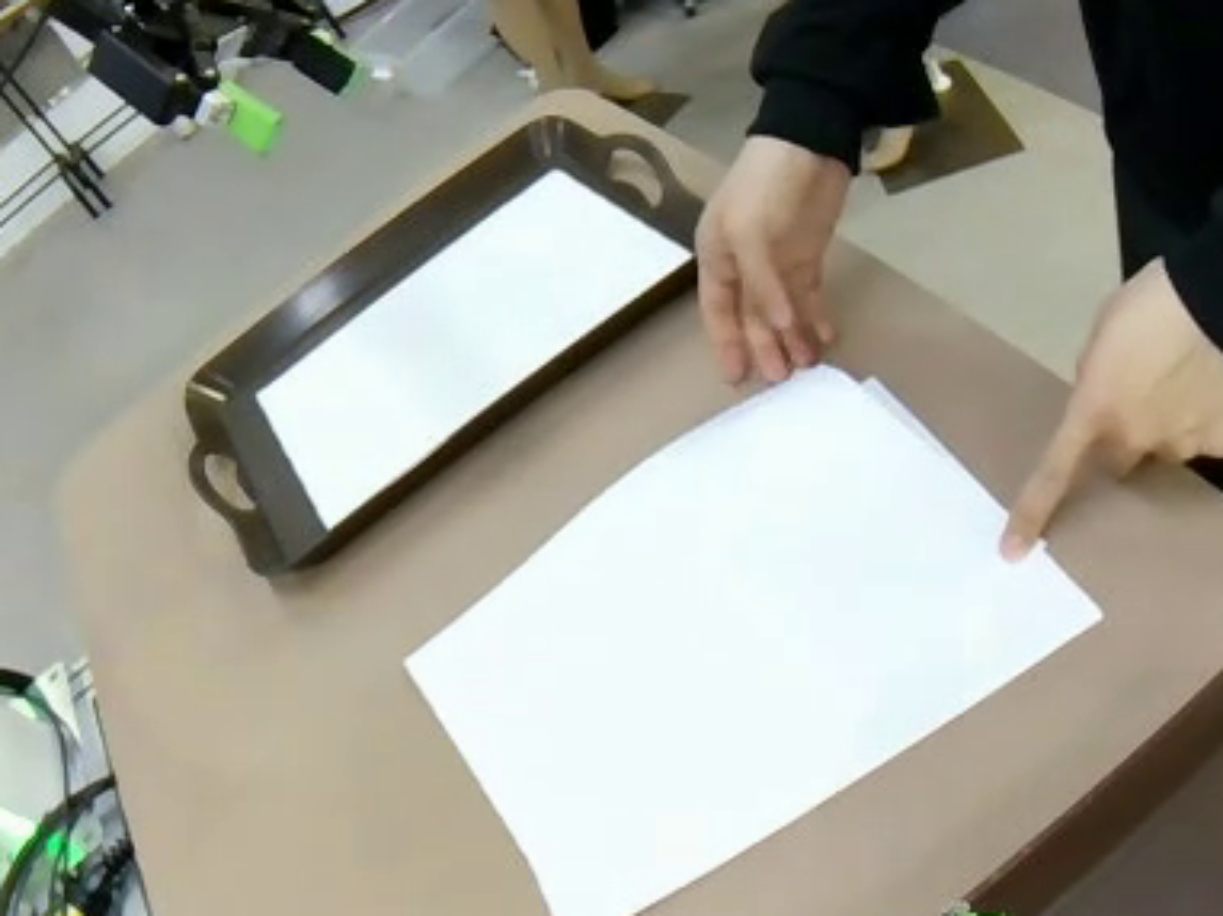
- Quick one: is the white paper sheet at [785, 600] under 0.6 metres wide?
[A] Yes
[B] No
- A
- Work out how far the white paper sheet at [785, 600] is from the camera's viewpoint.
[A] 1.192 metres
[B] 0.588 metres
[C] 0.290 metres
[D] 0.143 metres
- B
